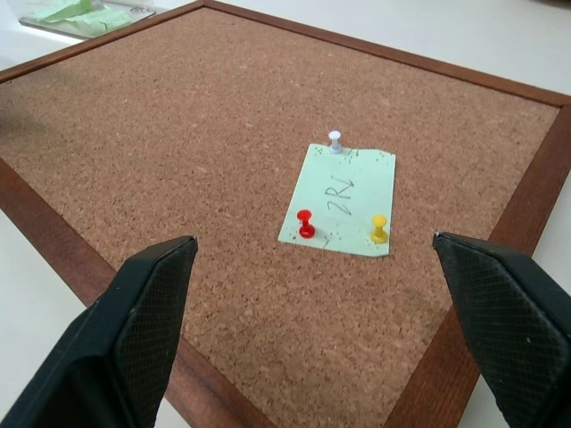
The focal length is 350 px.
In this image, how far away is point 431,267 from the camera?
0.498 feet

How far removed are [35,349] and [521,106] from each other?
30.6 cm

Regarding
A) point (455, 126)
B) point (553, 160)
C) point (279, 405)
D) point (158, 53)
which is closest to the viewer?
point (279, 405)

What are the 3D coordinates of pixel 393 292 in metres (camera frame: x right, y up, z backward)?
(0.046, -0.032, -0.144)

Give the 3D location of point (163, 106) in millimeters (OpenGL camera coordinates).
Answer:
(-84, 77, -249)

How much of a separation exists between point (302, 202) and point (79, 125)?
167 millimetres

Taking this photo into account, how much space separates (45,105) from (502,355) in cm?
30.7

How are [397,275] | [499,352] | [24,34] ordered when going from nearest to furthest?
[499,352]
[397,275]
[24,34]

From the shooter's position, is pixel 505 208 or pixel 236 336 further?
pixel 505 208

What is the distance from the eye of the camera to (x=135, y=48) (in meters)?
0.320

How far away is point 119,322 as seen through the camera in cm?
6.2

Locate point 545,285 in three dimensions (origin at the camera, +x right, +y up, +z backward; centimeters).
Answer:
(5.1, -1.4, -6.8)

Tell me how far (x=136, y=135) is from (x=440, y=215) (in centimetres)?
18.7

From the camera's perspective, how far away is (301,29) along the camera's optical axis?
13.11 inches

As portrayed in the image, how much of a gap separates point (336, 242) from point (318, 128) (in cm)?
9.2

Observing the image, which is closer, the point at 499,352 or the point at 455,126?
the point at 499,352

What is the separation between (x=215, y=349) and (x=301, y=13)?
14.53 inches

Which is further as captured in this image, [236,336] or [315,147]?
[315,147]

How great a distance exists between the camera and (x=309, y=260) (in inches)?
6.15

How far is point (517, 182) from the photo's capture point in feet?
0.612

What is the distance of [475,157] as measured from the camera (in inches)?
7.92

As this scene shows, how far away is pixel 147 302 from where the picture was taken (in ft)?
0.230

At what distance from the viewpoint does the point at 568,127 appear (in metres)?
0.214
